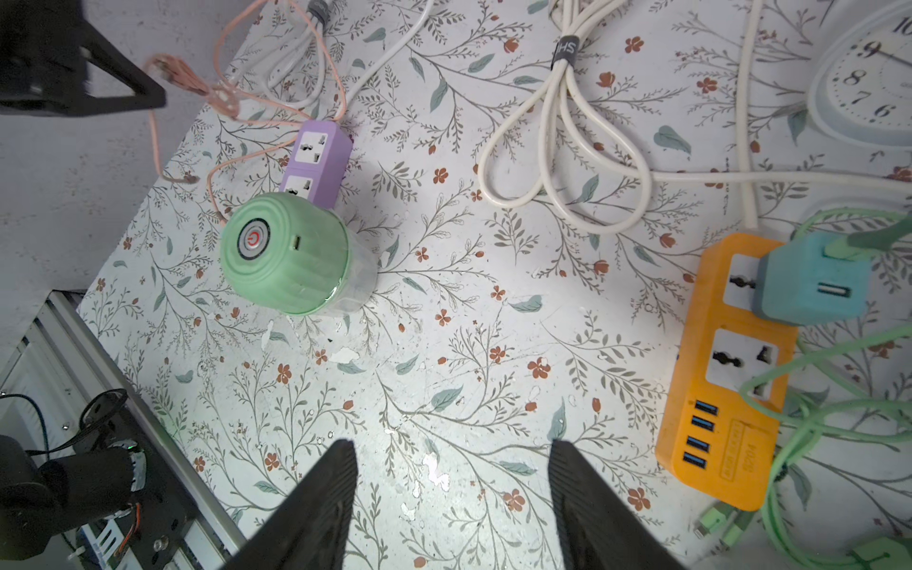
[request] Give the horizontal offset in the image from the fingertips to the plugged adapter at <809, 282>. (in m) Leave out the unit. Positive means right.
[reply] +0.185
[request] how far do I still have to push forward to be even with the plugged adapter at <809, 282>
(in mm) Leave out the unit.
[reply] 86
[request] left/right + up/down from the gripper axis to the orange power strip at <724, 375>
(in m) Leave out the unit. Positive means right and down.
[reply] +0.174, +0.055
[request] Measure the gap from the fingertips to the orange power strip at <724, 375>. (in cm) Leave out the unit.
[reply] 20.6
